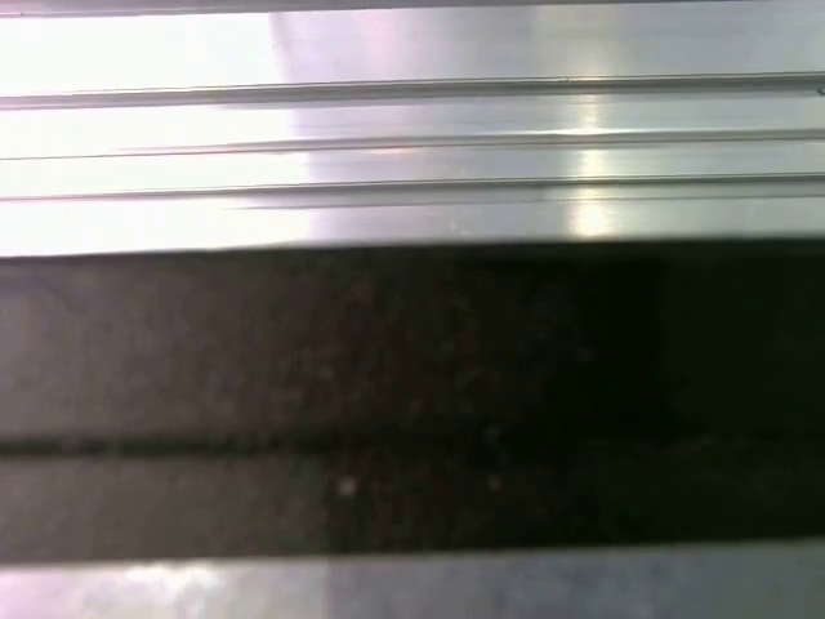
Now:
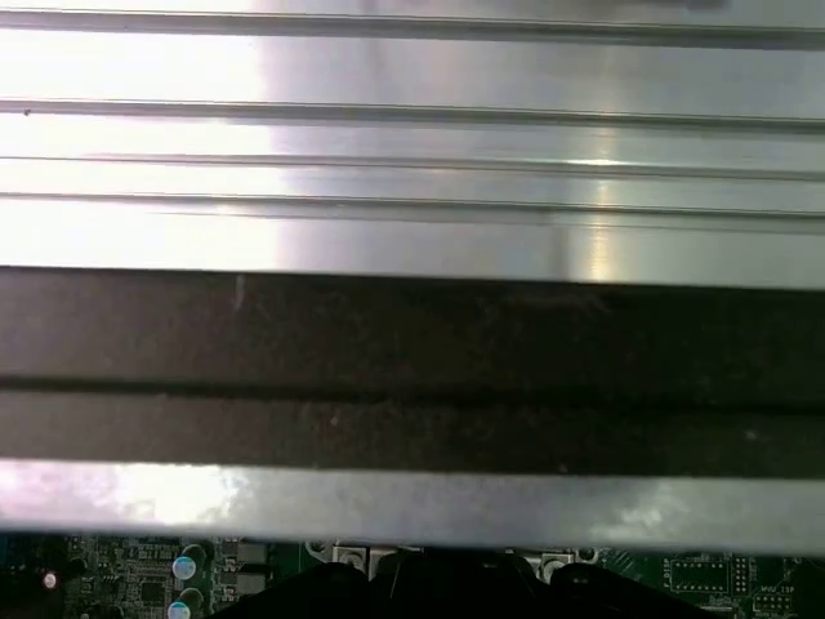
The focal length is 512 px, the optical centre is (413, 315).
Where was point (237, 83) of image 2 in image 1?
[140, 68]
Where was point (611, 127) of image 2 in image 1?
[544, 91]
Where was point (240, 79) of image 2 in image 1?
[142, 63]
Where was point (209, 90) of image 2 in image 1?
[110, 78]
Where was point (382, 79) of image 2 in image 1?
[294, 54]
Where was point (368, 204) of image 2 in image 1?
[287, 190]
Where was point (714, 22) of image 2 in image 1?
out of view
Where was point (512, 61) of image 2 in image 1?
[434, 26]
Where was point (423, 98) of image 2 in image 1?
[340, 73]
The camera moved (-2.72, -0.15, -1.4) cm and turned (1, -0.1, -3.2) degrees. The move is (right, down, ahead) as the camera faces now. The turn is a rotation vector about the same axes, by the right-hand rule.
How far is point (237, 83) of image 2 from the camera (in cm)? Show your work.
In image 1: (140, 68)
Lens distortion: small
With the camera's turn undone = (140, 68) rotated by (-1, 0.1, 3.2) degrees = (157, 65)
Parallax in x = 157 - 237 = -80 px
Pixels from centre = 157 - 413 = -256 px
Depth = (focal length · move right - pixels from centre · move ahead) / parallax = (512 · (-2.72) - (-256) · (-1.4)) / (-80) = (-1392.64 - 358.4) / (-80) = -1751.04 / (-80) = 21.9 cm
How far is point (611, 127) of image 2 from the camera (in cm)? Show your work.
In image 1: (544, 91)
Lens distortion: small
With the camera's turn undone = (544, 91) rotated by (-1, 0.1, 3.2) degrees = (556, 109)
Parallax in x = 556 - 611 = -55 px
Pixels from centre = 556 - 413 = 143 px
Depth = (focal length · move right - pixels from centre · move ahead) / parallax = (512 · (-2.72) - 143 · (-1.4)) / (-55) = (-1392.64 - (-200.2)) / (-55) = -1192.44 / (-55) = 21.7 cm
